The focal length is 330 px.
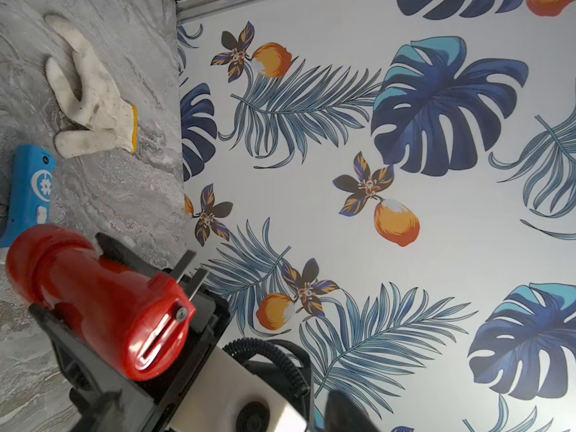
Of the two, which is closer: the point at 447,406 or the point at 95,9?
the point at 95,9

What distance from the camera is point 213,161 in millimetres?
764

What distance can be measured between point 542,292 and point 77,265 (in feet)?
2.377

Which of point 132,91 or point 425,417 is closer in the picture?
point 132,91

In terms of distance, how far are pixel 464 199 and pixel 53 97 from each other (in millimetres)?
679

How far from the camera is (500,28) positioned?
0.673m

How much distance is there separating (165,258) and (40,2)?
40.8 cm

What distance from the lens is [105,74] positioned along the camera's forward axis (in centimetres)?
41.8

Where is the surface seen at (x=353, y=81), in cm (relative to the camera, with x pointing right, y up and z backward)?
(12.4, 25.8, -71.5)

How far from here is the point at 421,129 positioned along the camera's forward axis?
68.8cm

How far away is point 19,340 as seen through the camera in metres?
0.295

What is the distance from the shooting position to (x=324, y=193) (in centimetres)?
71.4

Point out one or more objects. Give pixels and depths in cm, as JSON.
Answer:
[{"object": "blue flashlight", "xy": [29, 195], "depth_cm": 28.6}]

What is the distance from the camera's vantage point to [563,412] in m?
0.627

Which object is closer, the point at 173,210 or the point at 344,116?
the point at 173,210

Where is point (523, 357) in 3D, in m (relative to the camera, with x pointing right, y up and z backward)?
(0.389, -0.226, -0.640)

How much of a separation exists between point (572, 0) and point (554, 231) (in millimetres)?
361

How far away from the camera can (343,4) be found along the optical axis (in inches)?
28.56
